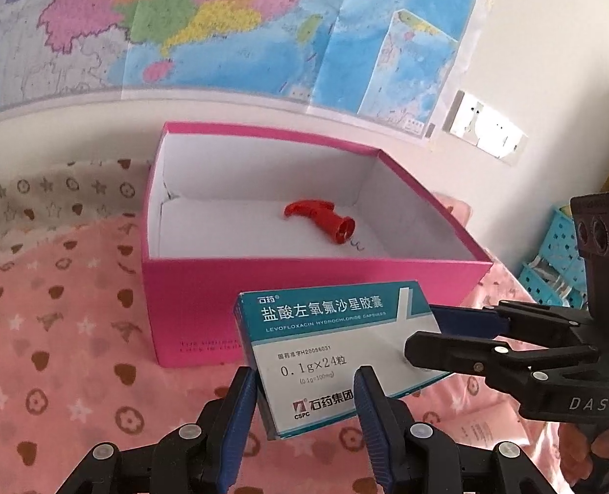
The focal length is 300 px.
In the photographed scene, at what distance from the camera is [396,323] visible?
15.0 cm

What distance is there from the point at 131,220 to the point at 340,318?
29.6cm

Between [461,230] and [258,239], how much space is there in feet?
0.724

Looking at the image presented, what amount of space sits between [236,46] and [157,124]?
13.5 centimetres

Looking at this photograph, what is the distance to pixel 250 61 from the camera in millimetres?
317

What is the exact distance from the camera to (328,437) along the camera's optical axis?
0.180 metres

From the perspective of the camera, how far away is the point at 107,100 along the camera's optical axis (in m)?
0.279

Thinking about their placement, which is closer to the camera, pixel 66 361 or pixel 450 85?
pixel 66 361

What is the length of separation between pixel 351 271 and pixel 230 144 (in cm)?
23.9

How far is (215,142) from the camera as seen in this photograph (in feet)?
1.085

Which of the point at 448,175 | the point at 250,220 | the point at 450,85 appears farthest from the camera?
the point at 448,175

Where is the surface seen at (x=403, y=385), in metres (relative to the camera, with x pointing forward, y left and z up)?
(0.129, -0.048, -0.066)

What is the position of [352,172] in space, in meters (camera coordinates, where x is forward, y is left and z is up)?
(0.420, -0.068, 0.107)

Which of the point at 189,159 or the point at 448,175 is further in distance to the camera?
the point at 448,175

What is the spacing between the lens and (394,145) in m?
0.453

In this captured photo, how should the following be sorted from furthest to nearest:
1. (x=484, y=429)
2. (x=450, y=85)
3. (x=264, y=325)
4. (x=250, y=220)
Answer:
(x=450, y=85) → (x=250, y=220) → (x=484, y=429) → (x=264, y=325)

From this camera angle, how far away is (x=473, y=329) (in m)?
0.164

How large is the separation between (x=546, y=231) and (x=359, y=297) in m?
0.980

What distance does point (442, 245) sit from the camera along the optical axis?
30.9cm

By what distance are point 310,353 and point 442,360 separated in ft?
0.208

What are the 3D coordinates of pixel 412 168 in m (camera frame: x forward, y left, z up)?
(0.491, -0.186, 0.142)

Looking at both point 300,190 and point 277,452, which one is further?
point 300,190

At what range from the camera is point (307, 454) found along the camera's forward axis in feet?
0.546
